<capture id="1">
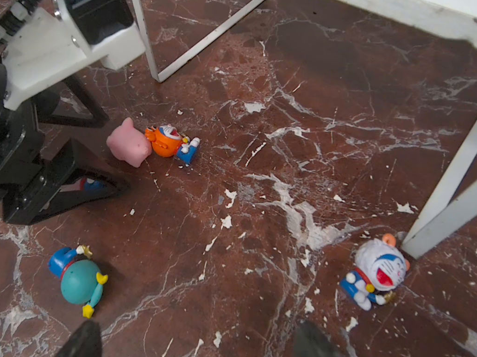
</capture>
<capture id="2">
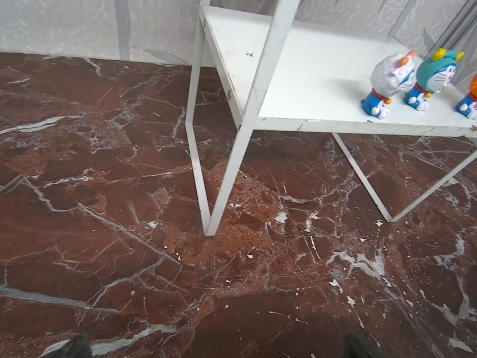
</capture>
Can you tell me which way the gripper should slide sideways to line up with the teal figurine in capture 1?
Left.

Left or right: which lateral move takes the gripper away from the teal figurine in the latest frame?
Left.

